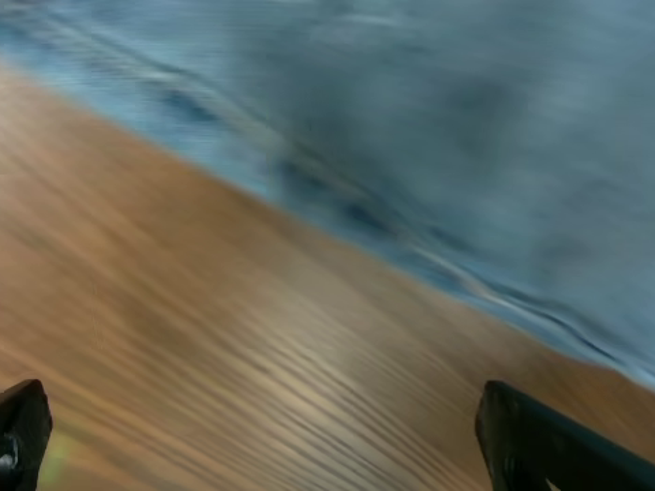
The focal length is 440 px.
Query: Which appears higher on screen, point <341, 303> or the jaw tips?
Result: Point <341, 303>
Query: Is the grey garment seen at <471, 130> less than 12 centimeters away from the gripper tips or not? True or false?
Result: True
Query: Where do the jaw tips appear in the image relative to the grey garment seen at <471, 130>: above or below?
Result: Below
